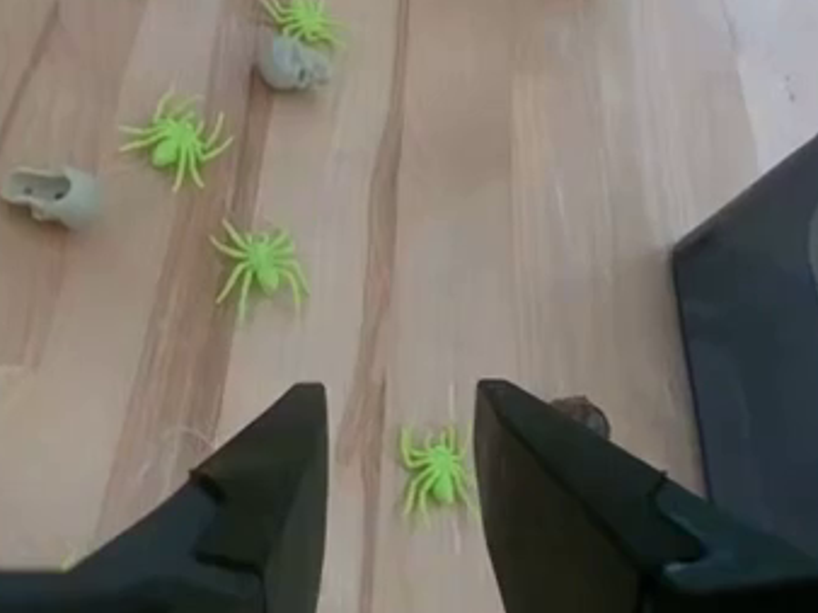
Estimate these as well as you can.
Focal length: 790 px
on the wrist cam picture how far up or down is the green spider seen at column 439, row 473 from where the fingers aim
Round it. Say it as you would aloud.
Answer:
Seven centimetres down
